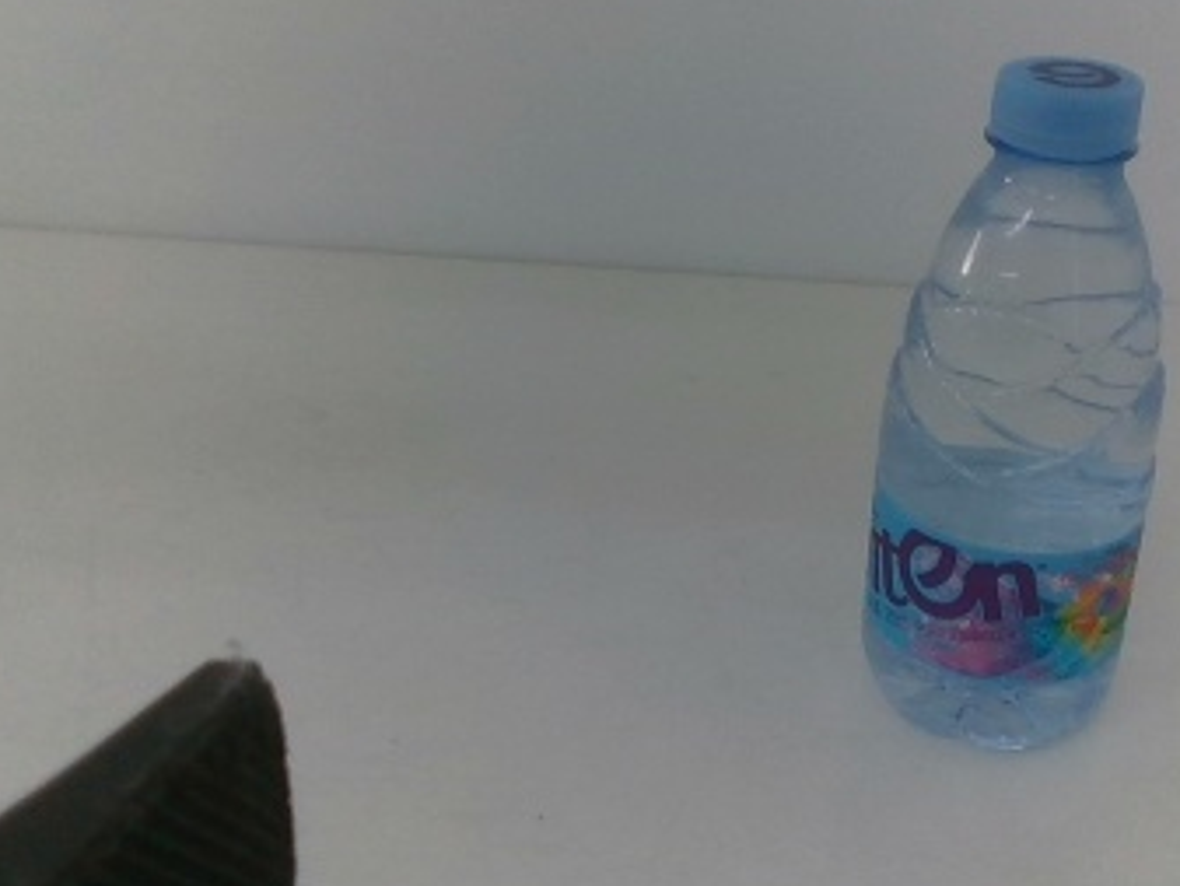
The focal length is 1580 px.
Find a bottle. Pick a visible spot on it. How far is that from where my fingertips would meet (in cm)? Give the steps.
Where the fingertips would meet: pixel (779, 776), depth ≈ 11.9 cm
Bottle: pixel (1027, 372), depth ≈ 34.7 cm
Ahead = object depth - fingertip depth = 34.7 - 11.9 = 22.8 cm
Right of the fingertips ≈ 6.7 cm
Down from the fingertips ≈ -2.7 cm
Distance = sqrt(ahead^2 + right^2 + down^2) = sqrt(22.8^2 + 6.7^2 + (-2.7)^2) = 23.9 cm
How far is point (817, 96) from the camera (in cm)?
62.2
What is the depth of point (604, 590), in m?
0.446
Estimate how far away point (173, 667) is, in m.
0.409
